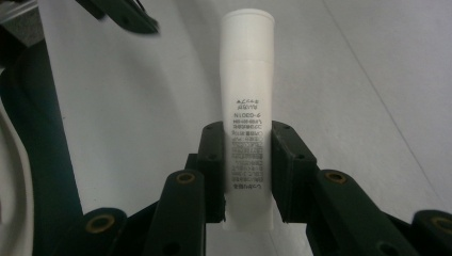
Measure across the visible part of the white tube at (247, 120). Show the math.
True size ≈ 1.7 cm
Edges: (223, 120), (271, 120)
Size in the image = 271 − 223 = 48 px
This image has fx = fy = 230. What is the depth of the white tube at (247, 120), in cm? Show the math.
Depth = focal length × true size / size in the image = 230 × 1.7 / 48 = 8.1 cm
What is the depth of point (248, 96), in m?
0.079
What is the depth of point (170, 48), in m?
0.162
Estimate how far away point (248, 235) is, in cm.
13.4
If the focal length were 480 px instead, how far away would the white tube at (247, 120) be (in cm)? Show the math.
Depth = focal length × true size / size in the image = 480 × 1.7 / 48 = 17.0 cm
